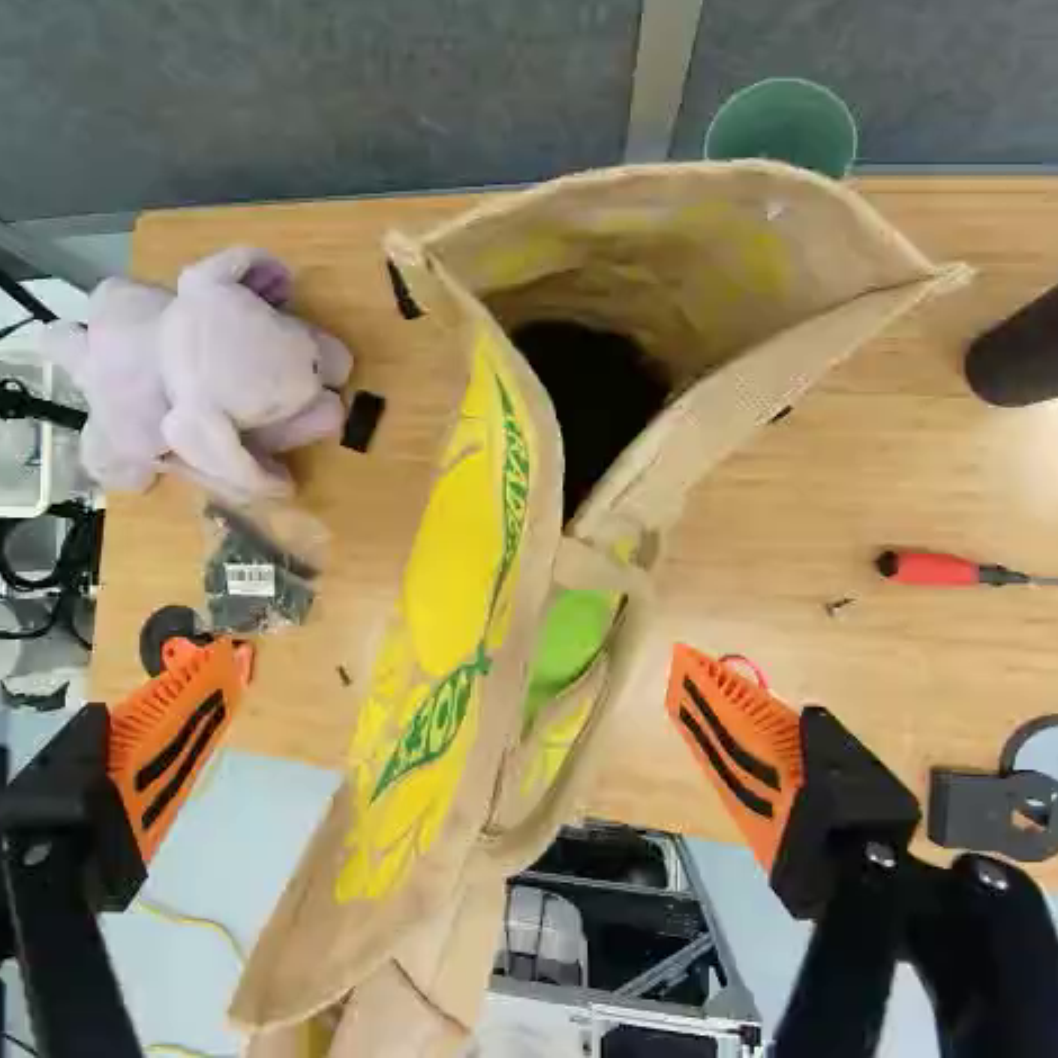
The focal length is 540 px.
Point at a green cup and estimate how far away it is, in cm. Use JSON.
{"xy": [782, 129], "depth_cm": 39.1}
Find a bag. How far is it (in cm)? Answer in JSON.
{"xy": [442, 631], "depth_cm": 40.0}
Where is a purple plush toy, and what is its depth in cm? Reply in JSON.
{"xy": [210, 368], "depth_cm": 42.7}
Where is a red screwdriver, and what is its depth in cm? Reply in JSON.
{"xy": [937, 568], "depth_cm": 43.6}
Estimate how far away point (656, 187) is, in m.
0.199
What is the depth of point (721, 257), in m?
0.262
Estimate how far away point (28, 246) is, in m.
0.779
